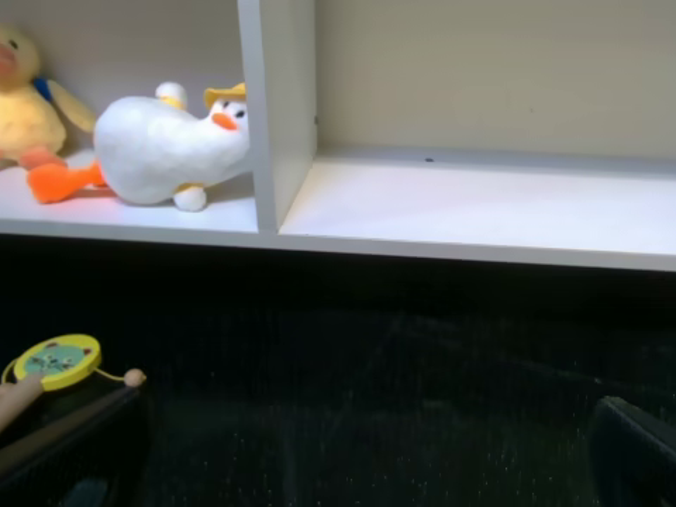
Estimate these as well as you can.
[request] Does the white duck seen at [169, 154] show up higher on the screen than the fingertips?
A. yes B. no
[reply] A
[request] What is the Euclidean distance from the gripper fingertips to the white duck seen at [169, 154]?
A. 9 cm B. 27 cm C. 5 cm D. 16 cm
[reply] B
